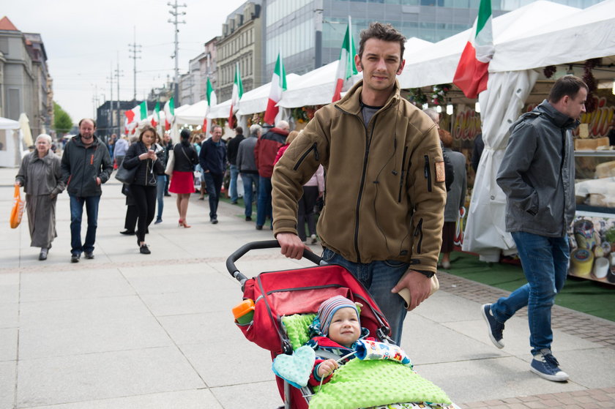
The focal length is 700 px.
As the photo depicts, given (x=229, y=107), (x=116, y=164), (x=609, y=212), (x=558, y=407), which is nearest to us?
(x=558, y=407)

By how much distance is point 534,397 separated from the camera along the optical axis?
14.5 feet

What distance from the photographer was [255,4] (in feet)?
262

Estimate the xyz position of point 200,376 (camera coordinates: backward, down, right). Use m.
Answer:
(-4.76, 1.18, -0.73)

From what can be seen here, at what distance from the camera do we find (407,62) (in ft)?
34.4

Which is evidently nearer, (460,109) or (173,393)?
(173,393)

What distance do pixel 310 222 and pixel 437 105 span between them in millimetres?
2816

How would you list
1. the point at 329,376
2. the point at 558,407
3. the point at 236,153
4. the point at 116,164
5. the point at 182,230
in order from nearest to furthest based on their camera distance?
the point at 329,376, the point at 558,407, the point at 182,230, the point at 236,153, the point at 116,164

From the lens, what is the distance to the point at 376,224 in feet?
9.47

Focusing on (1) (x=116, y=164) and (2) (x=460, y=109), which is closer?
(2) (x=460, y=109)

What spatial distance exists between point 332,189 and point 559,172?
95.3 inches

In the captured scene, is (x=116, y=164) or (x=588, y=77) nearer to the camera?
(x=588, y=77)

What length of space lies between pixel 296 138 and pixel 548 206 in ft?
7.62

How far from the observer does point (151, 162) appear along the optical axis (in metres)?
10.6

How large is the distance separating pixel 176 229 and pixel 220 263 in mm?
4219

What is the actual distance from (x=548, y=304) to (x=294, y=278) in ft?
8.23

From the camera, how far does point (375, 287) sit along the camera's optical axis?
3006 mm

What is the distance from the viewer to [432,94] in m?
11.1

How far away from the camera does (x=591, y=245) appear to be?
26.2 ft

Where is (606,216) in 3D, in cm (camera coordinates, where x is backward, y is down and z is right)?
(-795, 13, 342)

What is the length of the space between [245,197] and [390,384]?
489 inches

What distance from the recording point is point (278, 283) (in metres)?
2.92

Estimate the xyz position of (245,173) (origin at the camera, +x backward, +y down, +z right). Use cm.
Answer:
(-1404, -64, -125)
